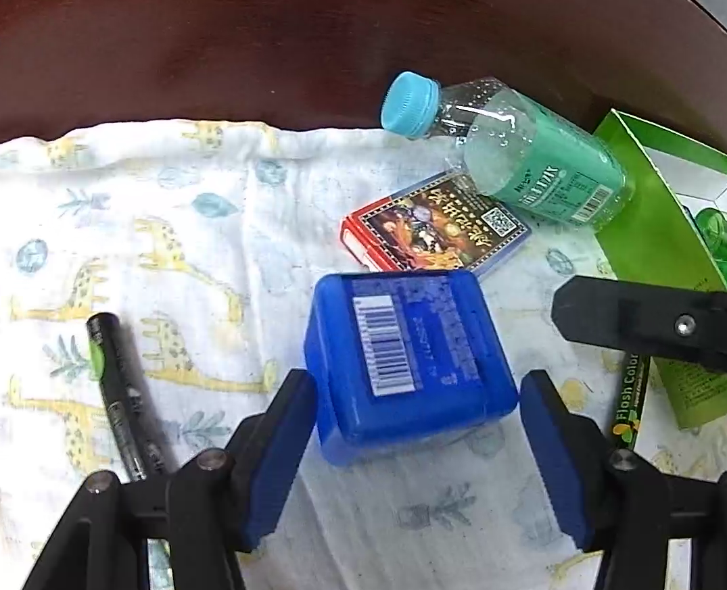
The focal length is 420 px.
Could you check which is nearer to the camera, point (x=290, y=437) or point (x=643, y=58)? Point (x=290, y=437).
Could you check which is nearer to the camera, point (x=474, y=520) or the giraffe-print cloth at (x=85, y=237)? Point (x=474, y=520).
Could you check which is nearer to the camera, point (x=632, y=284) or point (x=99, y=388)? Point (x=632, y=284).
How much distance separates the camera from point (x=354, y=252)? 0.185 meters.
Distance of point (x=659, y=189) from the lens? 0.187 meters.
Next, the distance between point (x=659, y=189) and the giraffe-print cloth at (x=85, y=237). 0.303 meters.
